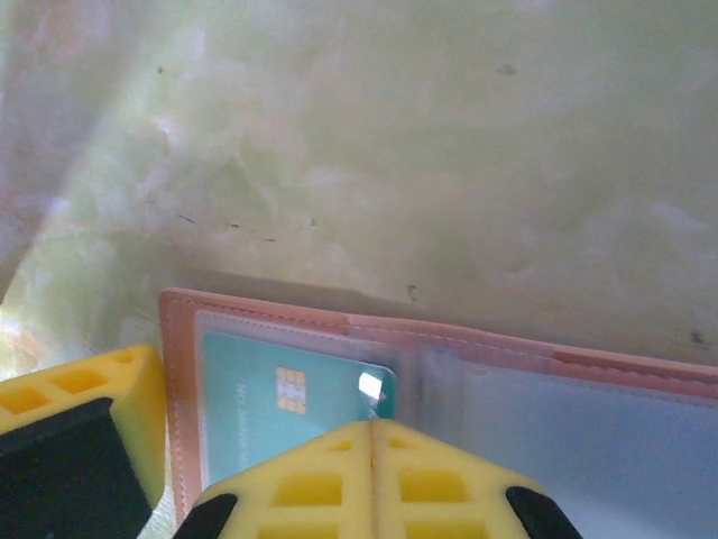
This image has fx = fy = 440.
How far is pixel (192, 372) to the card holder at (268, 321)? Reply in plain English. They're about 1.3 inches apart.
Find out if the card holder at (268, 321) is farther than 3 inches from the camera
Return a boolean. True
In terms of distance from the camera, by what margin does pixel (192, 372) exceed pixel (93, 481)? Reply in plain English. Pixel (192, 372) is farther by 1.3 inches.
